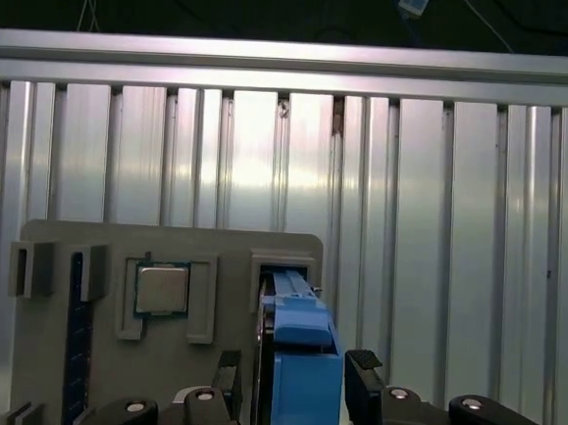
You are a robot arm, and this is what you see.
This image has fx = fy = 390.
In this picture, how far from the camera is pixel column 228, row 49 in millimeters? Leave out the unit. -> 279
please estimate depth for pixel column 284, row 282
Answer in millimeters. Leave out the unit. -> 186
Locate a small square chip with one point. -> column 161, row 288
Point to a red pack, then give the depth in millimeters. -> no red pack in view
Pick the farther one: the grey holder at column 56, row 247 or pixel column 23, row 2. -> pixel column 23, row 2
